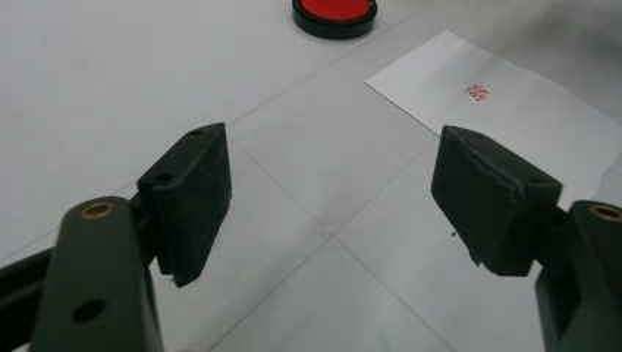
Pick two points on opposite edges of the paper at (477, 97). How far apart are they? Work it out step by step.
Real size ≈ 14.5 cm
Opposite edges: (407, 56), (603, 171)
Size in pixels = √((603 − 407)² + (171 − 56)²) = 227 px
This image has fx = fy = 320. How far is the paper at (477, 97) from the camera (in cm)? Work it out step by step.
Depth = focal length × real size / size in pixels = 320 × 14.5 / 227 = 20.4 cm
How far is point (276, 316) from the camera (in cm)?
13.5
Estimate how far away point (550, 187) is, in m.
0.065
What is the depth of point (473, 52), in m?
0.250
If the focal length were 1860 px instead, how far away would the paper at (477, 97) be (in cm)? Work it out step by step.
Depth = focal length × real size / size in pixels = 1860 × 14.5 / 227 = 118.8 cm
